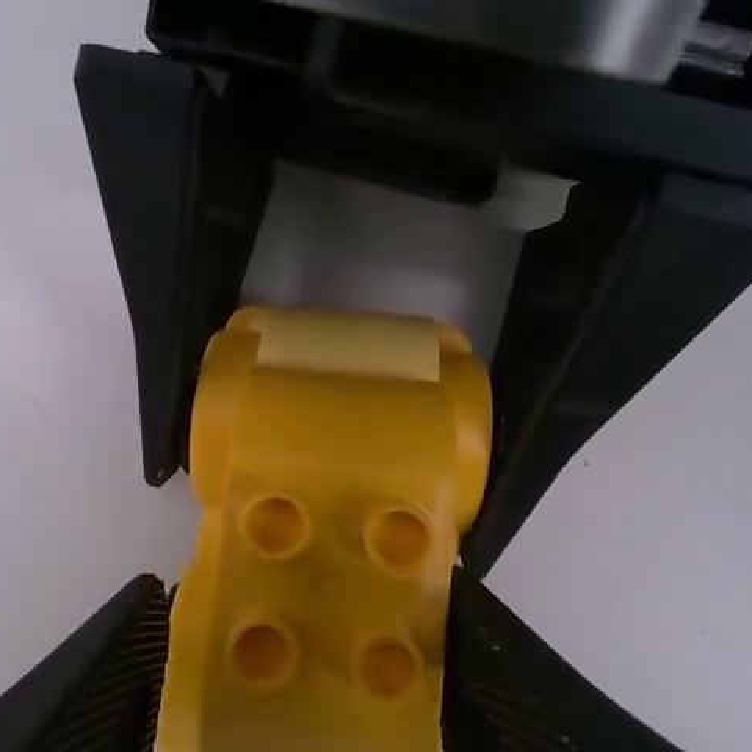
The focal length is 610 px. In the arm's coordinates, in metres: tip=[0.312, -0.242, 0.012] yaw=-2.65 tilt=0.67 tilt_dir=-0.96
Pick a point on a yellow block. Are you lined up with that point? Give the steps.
Yellow block: pixel (340, 434)
Going straight down, the gripper lands at: (300, 603)
Gap right in the image ≈ 0.007 m
Gap up in the image ≈ 0.024 m
Image right, in the arm's axes = (cos(yaw), sin(yaw)) = (cos(-2.65), sin(-2.65)) = (-0.882, -0.472)
Image up, in the arm's axes = (-sin(yaw), cos(yaw)) = (0.472, -0.882)
Move = gap right · image right + gap up · image up = 0.007 · (-0.882, -0.472) + 0.024 · (0.472, -0.882) = (0.005, -0.024) m
Target = tip + move = (0.312, -0.242) + (0.005, -0.024) = (0.317, -0.266) m
Length of the move = √(0.005² + (-0.024)²) = 0.025 m
Lined up (within 0.02 m)? 0.025 ≥ 0.02, so no
